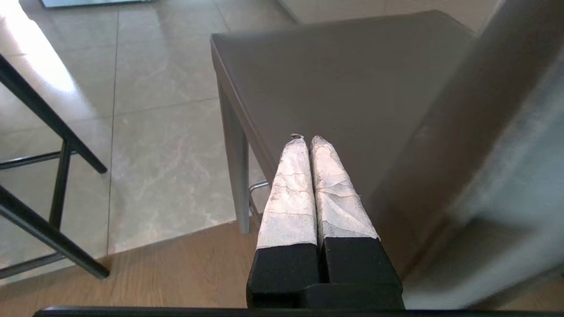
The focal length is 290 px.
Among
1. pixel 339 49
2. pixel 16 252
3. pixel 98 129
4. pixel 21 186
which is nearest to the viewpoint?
pixel 339 49

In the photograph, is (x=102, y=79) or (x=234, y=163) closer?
(x=234, y=163)

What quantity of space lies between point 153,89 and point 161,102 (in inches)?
4.28

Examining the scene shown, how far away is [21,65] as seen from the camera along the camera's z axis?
1.310 meters

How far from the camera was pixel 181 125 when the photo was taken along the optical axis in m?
1.121

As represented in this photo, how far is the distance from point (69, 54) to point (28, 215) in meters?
1.218

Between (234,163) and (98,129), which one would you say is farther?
(98,129)

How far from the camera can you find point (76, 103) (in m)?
1.166

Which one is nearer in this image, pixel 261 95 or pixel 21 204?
pixel 261 95

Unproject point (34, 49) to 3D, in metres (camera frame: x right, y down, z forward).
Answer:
(-1.241, -0.567, 1.410)

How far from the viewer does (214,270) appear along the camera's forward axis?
2.489ft

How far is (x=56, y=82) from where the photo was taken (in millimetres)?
1244

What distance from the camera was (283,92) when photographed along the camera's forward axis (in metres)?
0.322

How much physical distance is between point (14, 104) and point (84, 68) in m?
0.317

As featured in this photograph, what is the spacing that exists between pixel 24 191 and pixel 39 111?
337mm

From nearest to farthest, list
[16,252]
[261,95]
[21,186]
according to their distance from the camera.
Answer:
[261,95], [16,252], [21,186]

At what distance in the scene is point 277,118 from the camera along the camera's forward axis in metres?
0.291

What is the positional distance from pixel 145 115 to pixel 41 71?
0.607 metres

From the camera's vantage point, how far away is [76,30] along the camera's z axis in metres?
1.570

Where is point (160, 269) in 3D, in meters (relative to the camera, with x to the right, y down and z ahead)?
(-0.324, 0.281, 0.751)

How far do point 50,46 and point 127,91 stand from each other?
2.025 ft

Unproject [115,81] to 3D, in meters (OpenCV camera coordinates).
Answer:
(-0.759, -0.368, 1.280)

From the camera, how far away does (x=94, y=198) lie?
2.871 feet
